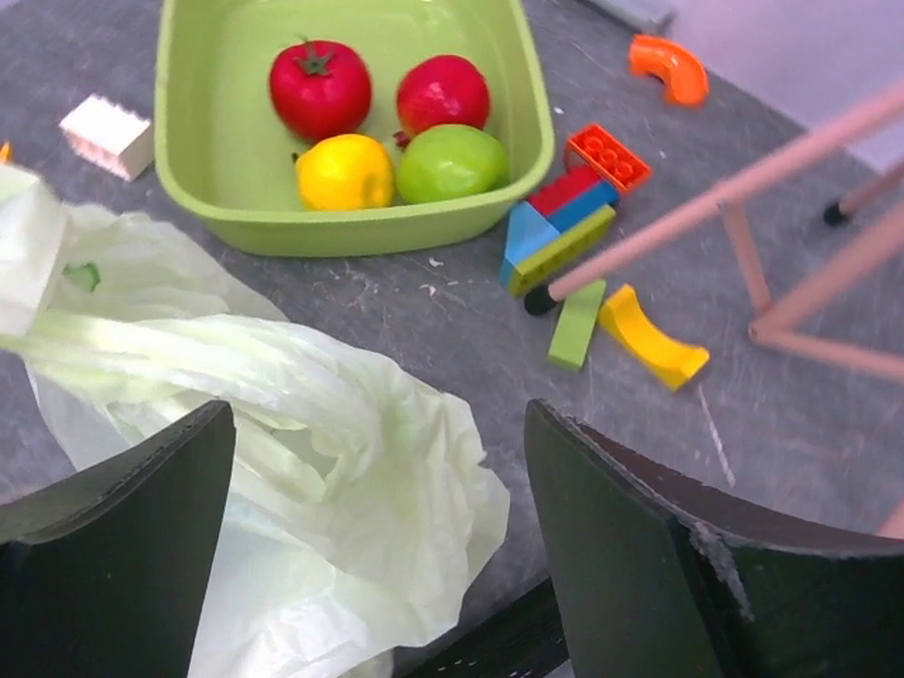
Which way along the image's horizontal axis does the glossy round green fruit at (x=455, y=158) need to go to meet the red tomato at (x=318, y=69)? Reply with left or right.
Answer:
left
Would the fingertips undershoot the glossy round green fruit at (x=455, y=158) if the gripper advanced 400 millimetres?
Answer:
no
